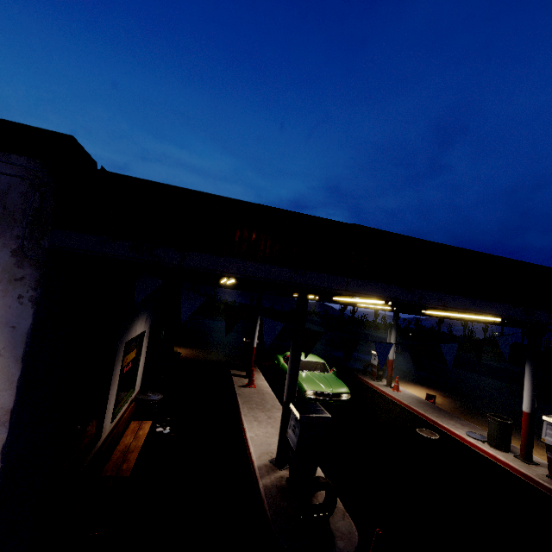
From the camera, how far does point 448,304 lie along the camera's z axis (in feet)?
11.5

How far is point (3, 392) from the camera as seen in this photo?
2.39 m

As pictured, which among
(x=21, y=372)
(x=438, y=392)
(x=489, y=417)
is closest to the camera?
(x=21, y=372)

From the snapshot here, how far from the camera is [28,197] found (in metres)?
2.50

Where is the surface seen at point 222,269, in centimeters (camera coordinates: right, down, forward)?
(-55, -7, 288)

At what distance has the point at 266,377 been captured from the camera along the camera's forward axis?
13.4m

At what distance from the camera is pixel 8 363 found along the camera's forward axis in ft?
7.89

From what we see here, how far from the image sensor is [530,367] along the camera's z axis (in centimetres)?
814

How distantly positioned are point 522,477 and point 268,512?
7359mm

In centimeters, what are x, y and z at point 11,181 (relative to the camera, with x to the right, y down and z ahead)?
(-237, -85, 247)

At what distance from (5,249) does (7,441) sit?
5.44 feet

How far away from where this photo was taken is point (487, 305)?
367 centimetres

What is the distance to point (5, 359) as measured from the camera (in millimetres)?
2404

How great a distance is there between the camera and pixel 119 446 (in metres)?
5.54

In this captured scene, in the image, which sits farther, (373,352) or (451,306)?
(373,352)

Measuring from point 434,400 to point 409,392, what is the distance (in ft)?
3.75

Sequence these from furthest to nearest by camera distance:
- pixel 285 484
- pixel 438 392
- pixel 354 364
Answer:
pixel 354 364
pixel 438 392
pixel 285 484

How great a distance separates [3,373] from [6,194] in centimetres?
157

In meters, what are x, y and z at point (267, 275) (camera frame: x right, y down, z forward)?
(-0.09, 0.00, 2.98)

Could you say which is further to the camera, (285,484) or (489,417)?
(489,417)

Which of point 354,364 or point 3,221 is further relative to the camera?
point 354,364

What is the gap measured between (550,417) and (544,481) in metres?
1.58

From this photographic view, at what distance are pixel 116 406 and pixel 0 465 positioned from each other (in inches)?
151
